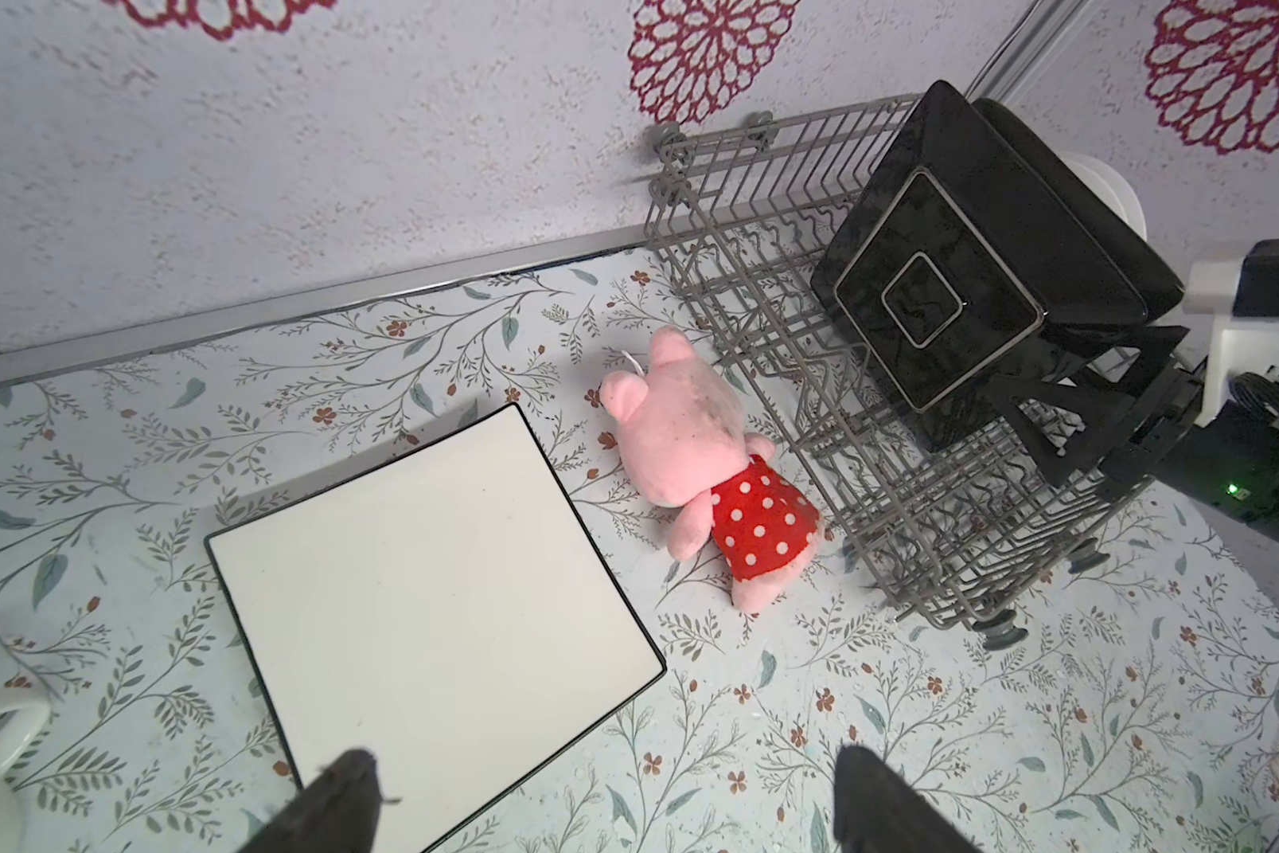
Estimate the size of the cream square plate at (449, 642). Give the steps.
True size ≈ 21.2 cm
Edge pixels: (344, 483), (518, 784)
Size in pixels = √((518 - 344)² + (784 - 483)²) = 348 px
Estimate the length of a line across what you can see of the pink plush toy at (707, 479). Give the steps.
True size ≈ 18.5 cm
Edge pixels: (627, 372), (786, 585)
Size in pixels = √((786 - 627)² + (585 - 372)²) = 266 px
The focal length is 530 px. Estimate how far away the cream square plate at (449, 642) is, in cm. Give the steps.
Distance from the camera = focal length × true size / size in pixels = 530 × 21.2 / 348 = 32.3 cm
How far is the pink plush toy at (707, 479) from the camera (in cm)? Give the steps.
Distance from the camera = focal length × true size / size in pixels = 530 × 18.5 / 266 = 36.9 cm
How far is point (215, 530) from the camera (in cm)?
36.0
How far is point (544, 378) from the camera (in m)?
0.466
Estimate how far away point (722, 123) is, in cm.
55.0
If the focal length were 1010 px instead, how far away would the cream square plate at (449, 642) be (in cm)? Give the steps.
Distance from the camera = focal length × true size / size in pixels = 1010 × 21.2 / 348 = 61.5 cm
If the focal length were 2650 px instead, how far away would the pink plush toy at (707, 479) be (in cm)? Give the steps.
Distance from the camera = focal length × true size / size in pixels = 2650 × 18.5 / 266 = 184.3 cm
